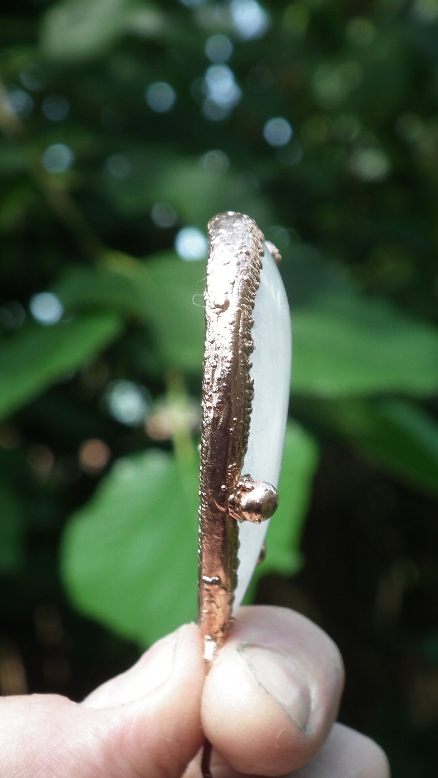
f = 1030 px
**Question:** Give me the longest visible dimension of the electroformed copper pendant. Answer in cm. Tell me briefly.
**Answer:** Along its longest axis, the electroformed copper pendant measures 5.6 cm.

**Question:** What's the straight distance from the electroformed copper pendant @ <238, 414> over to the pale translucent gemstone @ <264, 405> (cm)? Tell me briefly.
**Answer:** distance from the electroformed copper pendant @ <238, 414> to the pale translucent gemstone @ <264, 405> is roughly 0.8 cm

